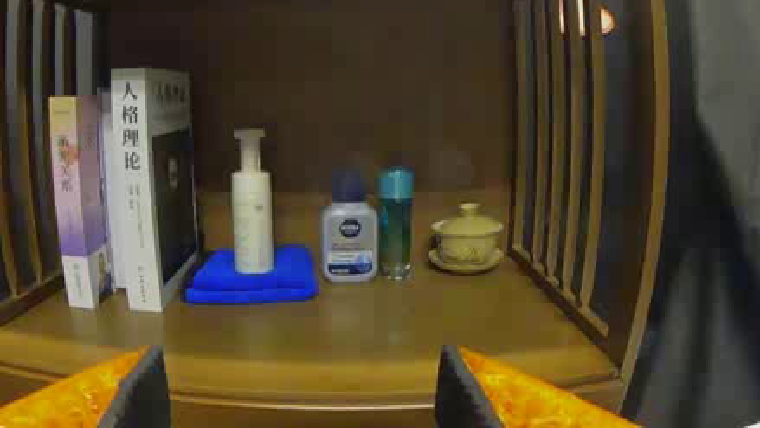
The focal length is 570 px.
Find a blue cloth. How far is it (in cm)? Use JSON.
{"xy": [293, 285], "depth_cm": 55.8}
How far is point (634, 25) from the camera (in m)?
0.347
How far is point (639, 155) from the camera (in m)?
0.344
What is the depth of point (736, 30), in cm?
87.2
